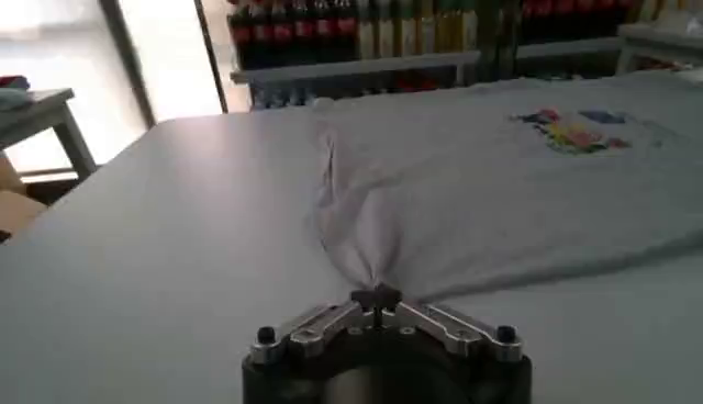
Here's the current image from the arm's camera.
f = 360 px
Prompt: Give me the range from the camera to the spot at (653, 278). Answer in centimetres. Round it.
Response: 22 cm

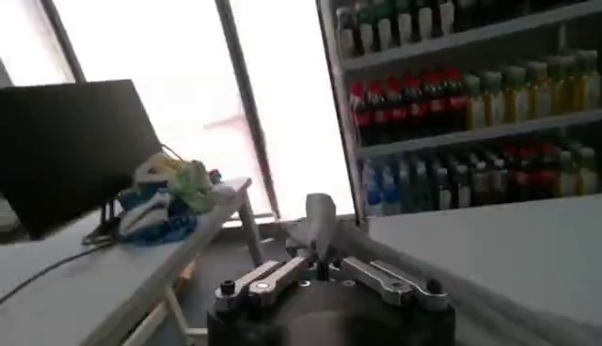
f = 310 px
Prompt: Give me the range from the camera to the spot at (104, 254). Answer in centimetres. Round it.
Response: 72 cm

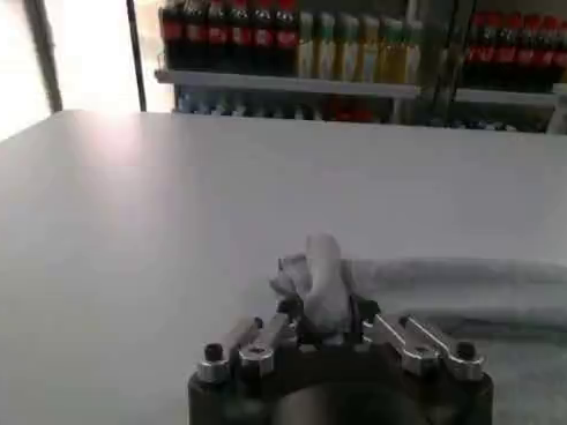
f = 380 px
Prompt: Give me the range from the camera to the shirt seen at (535, 295). Answer in centimetres. Round it.
Response: 23 cm

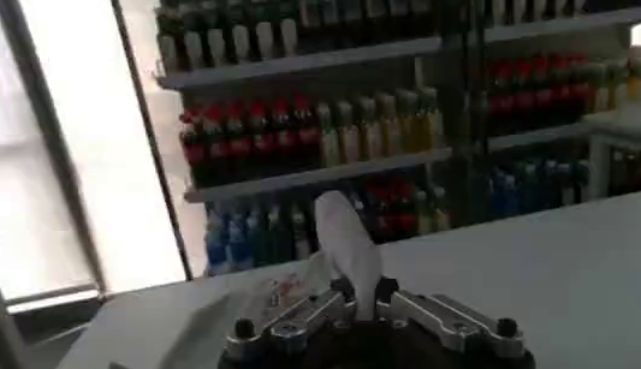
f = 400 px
Prompt: Give me the range from the camera to the spot at (408, 203). Answer in centimetres. Round it.
Response: 135 cm

